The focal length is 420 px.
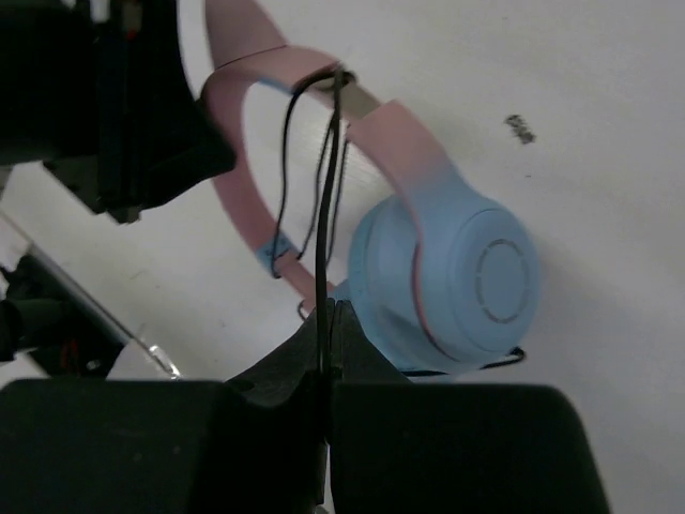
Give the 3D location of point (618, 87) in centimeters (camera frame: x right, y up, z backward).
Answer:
(20.3, 12.7, -31.7)

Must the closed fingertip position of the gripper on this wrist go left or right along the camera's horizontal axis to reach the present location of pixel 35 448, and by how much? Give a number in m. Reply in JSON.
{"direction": "left", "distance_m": 0.017}

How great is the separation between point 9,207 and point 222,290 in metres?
0.361

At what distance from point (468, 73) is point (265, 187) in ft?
0.705

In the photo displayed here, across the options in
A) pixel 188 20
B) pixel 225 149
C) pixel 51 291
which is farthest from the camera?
pixel 51 291

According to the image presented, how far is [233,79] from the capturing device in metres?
0.208

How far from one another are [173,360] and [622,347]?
42.8cm

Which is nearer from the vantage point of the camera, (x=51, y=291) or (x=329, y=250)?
(x=329, y=250)

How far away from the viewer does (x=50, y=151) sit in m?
0.155

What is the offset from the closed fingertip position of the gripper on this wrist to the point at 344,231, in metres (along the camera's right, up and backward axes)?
(-0.002, 0.040, -0.243)

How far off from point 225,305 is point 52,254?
0.884 ft

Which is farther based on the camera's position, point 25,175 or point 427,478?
point 25,175

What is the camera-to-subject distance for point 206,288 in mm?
446

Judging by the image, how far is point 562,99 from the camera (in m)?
0.329

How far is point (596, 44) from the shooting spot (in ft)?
1.055

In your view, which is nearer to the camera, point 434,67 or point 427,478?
point 427,478

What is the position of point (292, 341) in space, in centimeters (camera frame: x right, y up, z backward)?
(-1.4, -2.1, -10.1)

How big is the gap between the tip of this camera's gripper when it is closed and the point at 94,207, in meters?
0.116

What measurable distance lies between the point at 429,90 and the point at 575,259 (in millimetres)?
186

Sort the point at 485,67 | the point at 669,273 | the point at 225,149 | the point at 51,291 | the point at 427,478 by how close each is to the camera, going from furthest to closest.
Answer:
the point at 51,291 > the point at 485,67 > the point at 669,273 > the point at 225,149 > the point at 427,478

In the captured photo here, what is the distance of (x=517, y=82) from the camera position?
34.1 centimetres

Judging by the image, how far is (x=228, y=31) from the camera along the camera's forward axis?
19.8cm

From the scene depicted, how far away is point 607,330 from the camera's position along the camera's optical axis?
318mm

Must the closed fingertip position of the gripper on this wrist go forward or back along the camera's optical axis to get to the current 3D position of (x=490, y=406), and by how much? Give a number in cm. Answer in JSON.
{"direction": "back", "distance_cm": 11.7}

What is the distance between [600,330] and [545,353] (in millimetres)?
45

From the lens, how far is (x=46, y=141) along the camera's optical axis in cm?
15.0

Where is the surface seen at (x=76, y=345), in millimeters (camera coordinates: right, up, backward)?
(-332, -110, -501)
